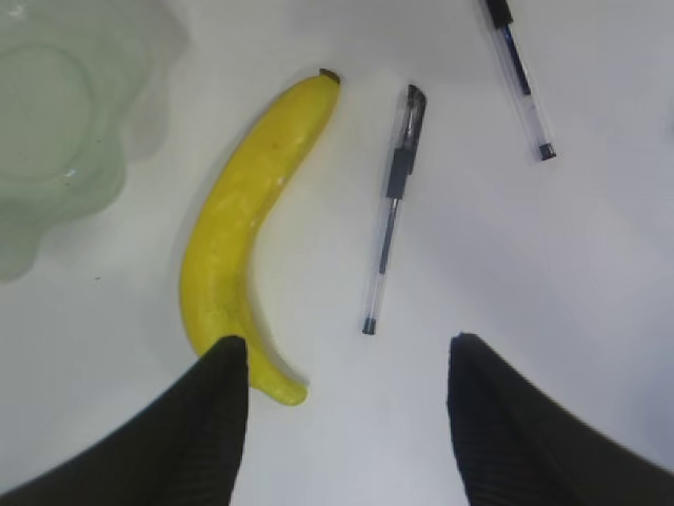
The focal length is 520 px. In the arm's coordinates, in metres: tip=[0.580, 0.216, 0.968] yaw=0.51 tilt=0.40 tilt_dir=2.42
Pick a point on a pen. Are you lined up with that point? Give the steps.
Pen: at (415, 108)
Going straight down, the gripper lands at: (387, 289)
Gap right in the image: about 0.015 m
Gap up in the image: about 0.109 m
Image right, in the arm's axes = (cos(yaw), sin(yaw)) = (cos(0.51), sin(0.51)) = (0.873, 0.488)
Image up, in the arm's axes = (-sin(yaw), cos(yaw)) = (-0.488, 0.873)
Move = gap right * image right + gap up * image up = 0.015 * (0.873, 0.488) + 0.109 * (-0.488, 0.873) = (-0.040, 0.102) m
Target = tip + move = (0.580, 0.216) + (-0.040, 0.102) = (0.540, 0.318) m
Distance to move = sqrt((-0.040)^2 + 0.102^2) = 0.110 m
Lined up (within 0.02 m)? 0.110 >= 0.02, so no
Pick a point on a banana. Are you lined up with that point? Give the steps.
Banana: at (254, 178)
Going straight down, the gripper lands at: (387, 289)
Gap right in the image: about -0.074 m
Gap up in the image: about 0.064 m
Image right, in the arm's axes = (cos(yaw), sin(yaw)) = (cos(0.51), sin(0.51)) = (0.873, 0.488)
Image up, in the arm's axes = (-sin(yaw), cos(yaw)) = (-0.488, 0.873)
Move = gap right * image right + gap up * image up = -0.074 * (0.873, 0.488) + 0.064 * (-0.488, 0.873) = (-0.096, 0.020) m
Target = tip + move = (0.580, 0.216) + (-0.096, 0.020) = (0.484, 0.236) m
Distance to move = sqrt((-0.096)^2 + 0.020^2) = 0.098 m
Lined up (within 0.02 m)? 0.098 >= 0.02, so no
